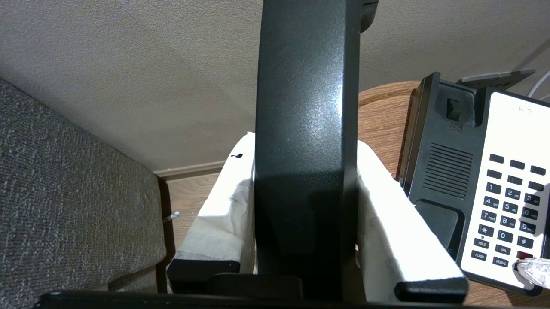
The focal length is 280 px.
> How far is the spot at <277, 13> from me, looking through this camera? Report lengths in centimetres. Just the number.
9.3
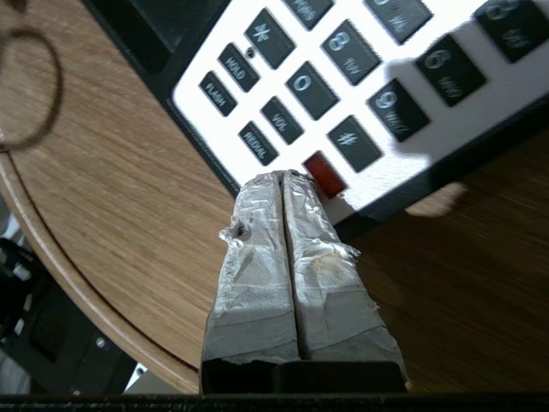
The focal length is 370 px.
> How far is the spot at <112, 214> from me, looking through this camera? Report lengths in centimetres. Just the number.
21.1
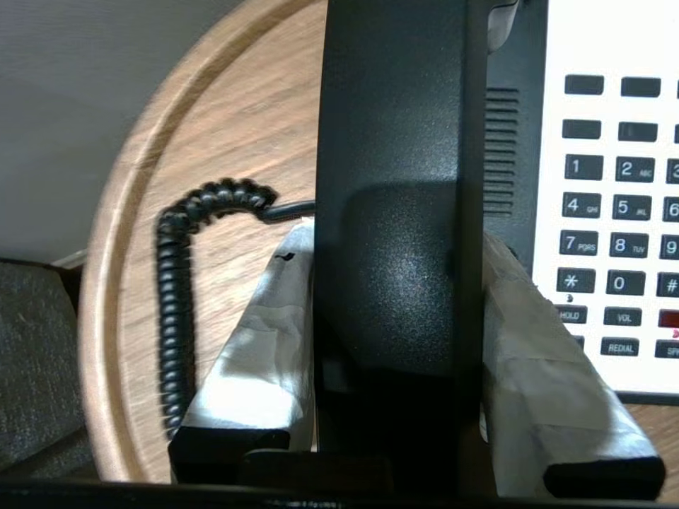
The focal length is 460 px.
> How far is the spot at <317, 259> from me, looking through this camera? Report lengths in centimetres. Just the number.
9.2
